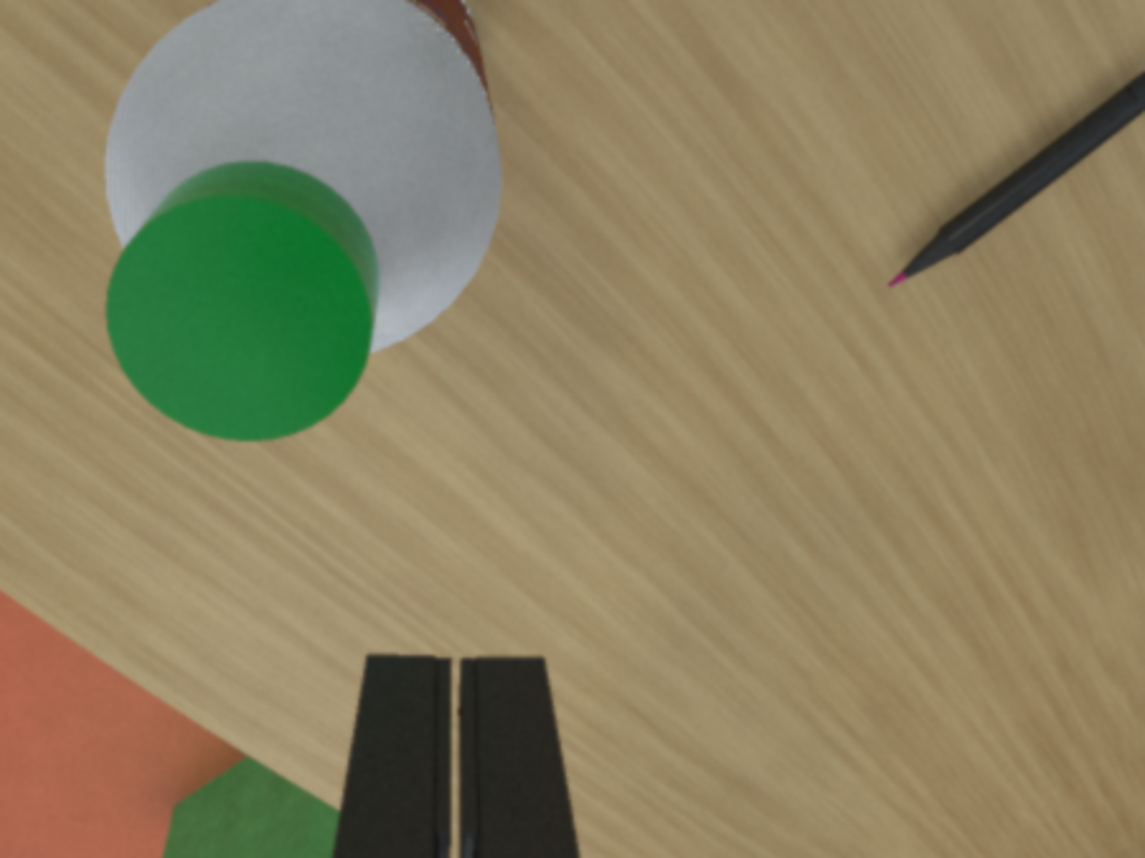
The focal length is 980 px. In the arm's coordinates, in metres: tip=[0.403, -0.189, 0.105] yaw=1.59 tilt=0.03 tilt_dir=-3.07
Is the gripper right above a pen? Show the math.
Pen: pixel (1037, 173)
Going straight down, the gripper lands at: (450, 192)
Gap right in the picture ≈ 0.174 m
Gap up in the picture ≈ 0.025 m
Picture right, in the arm's axes = (cos(yaw), sin(yaw)) = (cos(1.59), sin(1.59)) = (-0.019, 1.000)
Picture up, in the arm's axes = (-sin(yaw), cos(yaw)) = (-1.000, -0.019)
Move = gap right × picture right + gap up × picture up = 0.174 × (-0.019, 1.000) + 0.025 × (-1.000, -0.019) = (-0.028, 0.174) m
Target = tip + move = (0.403, -0.189) + (-0.028, 0.174) = (0.375, -0.015) m
Length of the move = √((-0.028)² + 0.174²) = 0.176 m
Lined up (within 0.02 m)? 0.176 ≥ 0.02, so no
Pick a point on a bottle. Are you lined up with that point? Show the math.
Bottle: pixel (270, 242)
Going straight down, the gripper lands at: (450, 192)
Gap right in the picture ≈ -0.020 m
Gap up in the picture ≈ 0.048 m, ignoring height (the point only appears below the landing spot because of the viewpoint)
Picture right, in the arm's axes = (cos(yaw), sin(yaw)) = (cos(1.59), sin(1.59)) = (-0.019, 1.000)
Picture up, in the arm's axes = (-sin(yaw), cos(yaw)) = (-1.000, -0.019)
Move = gap right × picture right + gap up × picture up = -0.020 × (-0.019, 1.000) + 0.048 × (-1.000, -0.019) = (-0.048, -0.021) m
Target = tip + move = (0.403, -0.189) + (-0.048, -0.021) = (0.355, -0.210) m
Length of the move = √((-0.048)² + (-0.021)²) = 0.052 m
Lined up (within 0.02 m)? 0.052 ≥ 0.02, so no
